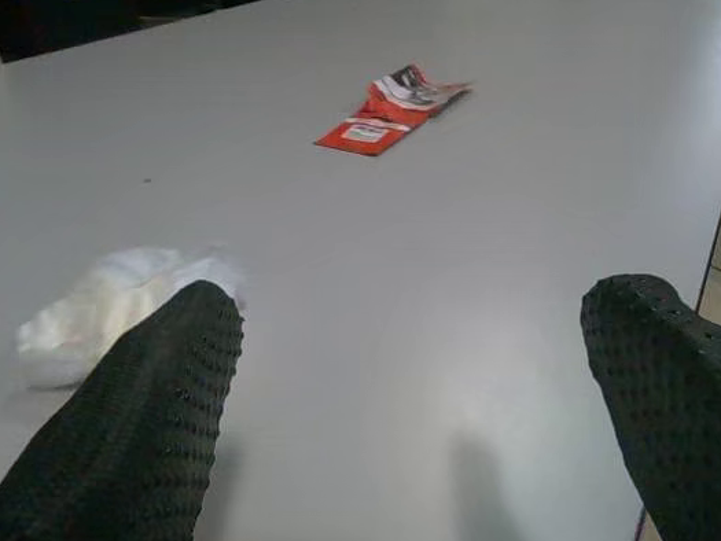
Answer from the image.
**depth of the spot at pixel column 580, row 121**
roughly 38.2cm

**Distance of the spot at pixel column 312, row 446 from the lens?**
roughly 17.3cm

**In this picture, how far from the camera is the spot at pixel column 423, row 289?**
roughly 23.6cm

**Is distance camera to the spot at pixel column 353, row 422 smaller than 7.8cm? (Y/N)**
N

**I need to know if the spot at pixel column 319, row 389 is closer than 30cm to the camera. (Y/N)**
Y

**How far away does the spot at pixel column 581, row 225 sit from the point where this was shot?**
roughly 27.3cm

**What's the distance to the spot at pixel column 658, row 387 from the camera position?**
roughly 7.7cm

**What is the true 3D distance from the spot at pixel column 658, row 387 to the spot at pixel column 312, row 446?**
roughly 11.8cm

